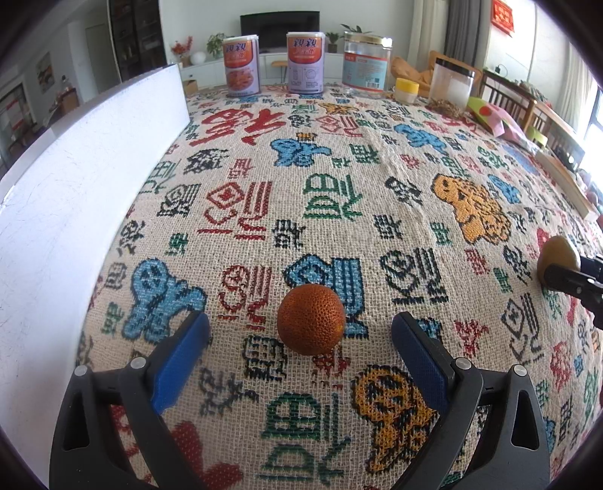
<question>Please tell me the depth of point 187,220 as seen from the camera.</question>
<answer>~15.5 cm</answer>
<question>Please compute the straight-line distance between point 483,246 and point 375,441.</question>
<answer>~15.5 cm</answer>
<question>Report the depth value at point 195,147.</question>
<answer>~22.3 cm</answer>
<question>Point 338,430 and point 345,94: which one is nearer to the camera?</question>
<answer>Point 338,430</answer>
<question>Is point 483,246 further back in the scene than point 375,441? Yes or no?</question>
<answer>Yes</answer>
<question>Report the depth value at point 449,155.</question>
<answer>~21.8 cm</answer>
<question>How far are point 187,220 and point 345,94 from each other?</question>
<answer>~35.9 cm</answer>
